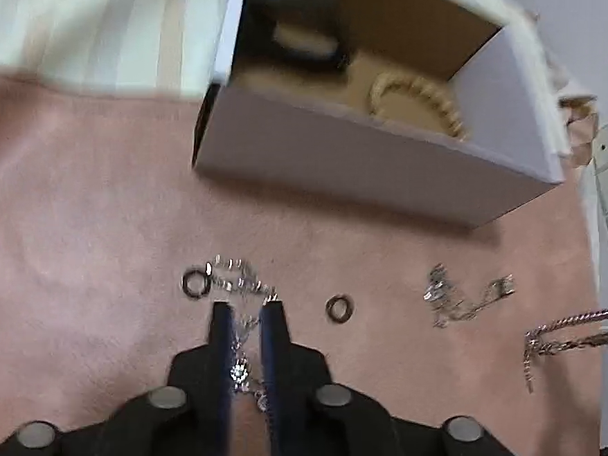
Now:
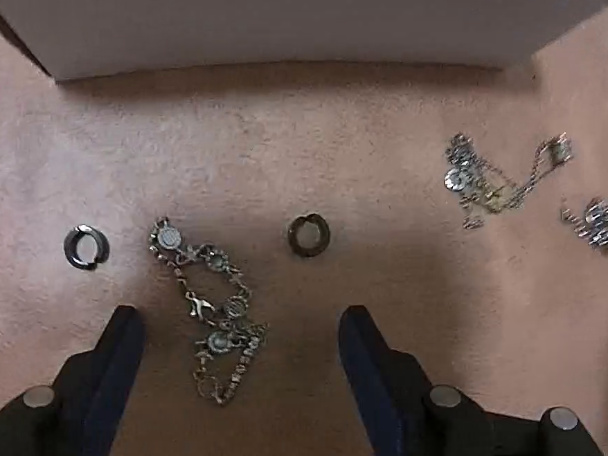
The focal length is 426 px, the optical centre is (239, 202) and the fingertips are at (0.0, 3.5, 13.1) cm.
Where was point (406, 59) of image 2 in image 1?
[415, 211]
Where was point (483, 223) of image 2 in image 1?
[446, 325]
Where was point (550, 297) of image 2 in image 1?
[491, 383]
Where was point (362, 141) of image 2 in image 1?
[379, 257]
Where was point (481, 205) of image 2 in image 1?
[446, 313]
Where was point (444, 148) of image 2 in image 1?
[428, 271]
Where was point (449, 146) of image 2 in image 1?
[431, 271]
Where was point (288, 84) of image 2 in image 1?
[340, 212]
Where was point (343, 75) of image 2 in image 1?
[374, 213]
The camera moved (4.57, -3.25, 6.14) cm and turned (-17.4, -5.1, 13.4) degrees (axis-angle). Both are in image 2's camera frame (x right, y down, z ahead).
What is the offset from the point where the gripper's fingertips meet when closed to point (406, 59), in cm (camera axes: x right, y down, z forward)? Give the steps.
Same point in image 1: (415, 211)
Lens distortion: noticeable, but triangulation still works here
With the camera's turn undone = (415, 211) rotated by (17.4, 5.1, -13.4) degrees = (454, 26)
Disparity in x = 454 - 406 = 48 px
Pixels from centre = 454 - 239 = 215 px
Depth = (focal length * move right - pixels from centre * move ahead) / disparity = (426 * 4.57 - 215 * 6.14) / 48 = (1946.82 - 1320.1) / 48 = 626.72 / 48 = 13.1 cm
Right of the camera ~ 5.7 cm
Down from the camera ~ -4.9 cm
Offset = (right, down, depth) - fingertips = (5.7, -4.9, 13.1) - (0.0, 3.5, 13.1) = (5.7, -8.4, 0.0) cm
Between the fingers? no
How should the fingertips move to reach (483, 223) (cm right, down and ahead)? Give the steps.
Same point in image 1: (446, 325)
Lens distortion: too large to triangulate
Depth ~ 13.8 cm
Right of the camera ~ 9.0 cm
Down from the camera ~ 0.8 cm
Offset = (right, down, depth) - fingertips = (9.0, 0.8, 13.8) - (0.0, 3.5, 13.1) = (9.0, -2.7, 0.7) cm
Between the fingers? no
